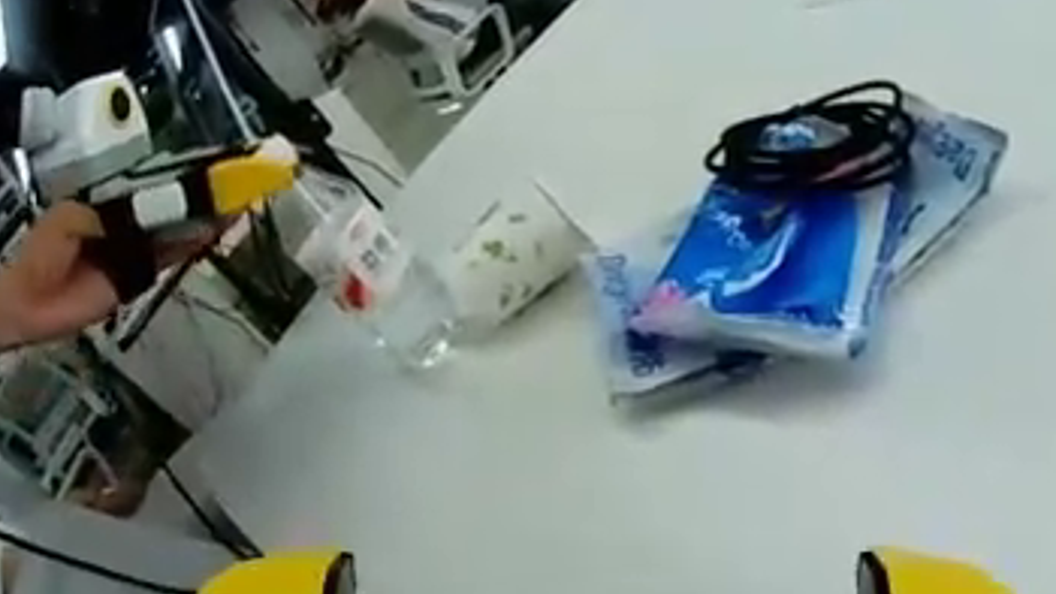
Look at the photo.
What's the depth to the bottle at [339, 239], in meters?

Depth: 0.362 m.

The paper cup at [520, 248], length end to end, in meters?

I'd say 0.082 m.

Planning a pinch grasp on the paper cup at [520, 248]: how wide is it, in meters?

Looks like 0.055 m.

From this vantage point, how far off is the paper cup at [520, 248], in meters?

0.359 m, roughly.

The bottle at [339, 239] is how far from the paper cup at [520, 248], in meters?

That's roughly 0.111 m.

